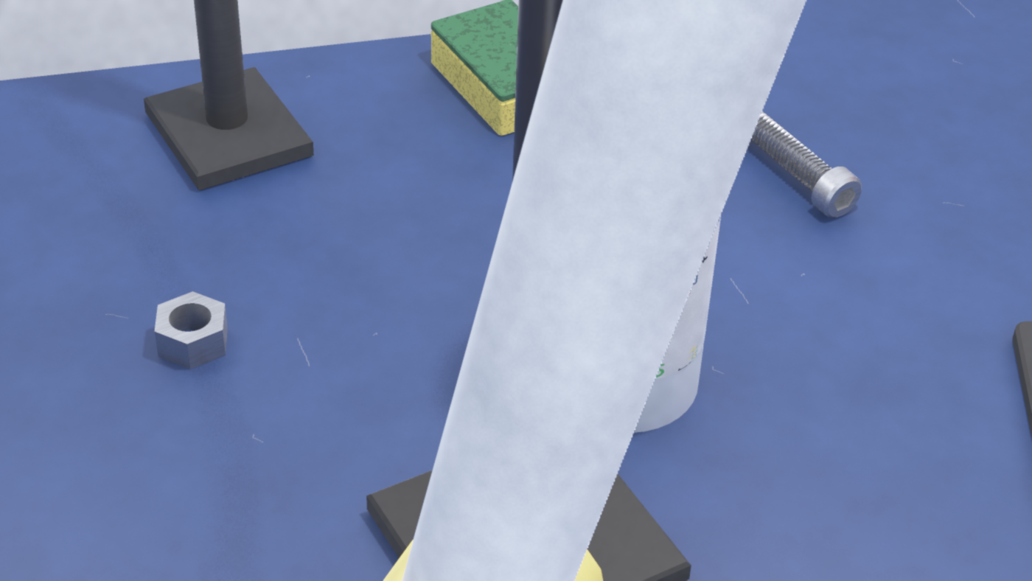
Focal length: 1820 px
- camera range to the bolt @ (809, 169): 116.2 centimeters
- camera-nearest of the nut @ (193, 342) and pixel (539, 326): pixel (539, 326)
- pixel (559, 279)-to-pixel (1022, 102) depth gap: 74.2 centimeters
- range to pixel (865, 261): 113.0 centimeters
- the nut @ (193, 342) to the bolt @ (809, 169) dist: 40.7 centimeters
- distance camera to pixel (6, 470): 98.0 centimeters
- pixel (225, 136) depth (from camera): 118.2 centimeters
